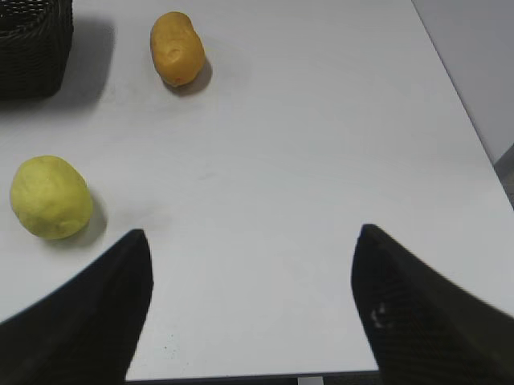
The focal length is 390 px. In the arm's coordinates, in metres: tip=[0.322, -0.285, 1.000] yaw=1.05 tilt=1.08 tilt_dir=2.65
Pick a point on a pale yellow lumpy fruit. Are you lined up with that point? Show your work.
Pale yellow lumpy fruit: at (50, 198)
Spot straight below the gripper: below the picture
Offset right in the picture ≈ -0.169 m
Offset up in the picture ≈ 0.131 m
Picture right, in the arm's axes = (cos(yaw), sin(yaw)) = (cos(1.05), sin(1.05)) = (0.498, 0.867)
Picture up, in the arm's axes = (-sin(yaw), cos(yaw)) = (-0.867, 0.498)
Move = offset right × picture right + offset up × picture up = -0.169 × (0.498, 0.867) + 0.131 × (-0.867, 0.498) = (-0.198, -0.081) m
New position = tip + move = (0.322, -0.285) + (-0.198, -0.081) = (0.124, -0.366) m
Distance to move = √((-0.198)² + (-0.081)²) = 0.214 m
Lined up (within 0.02 m)? 0.214 ≥ 0.02, so no
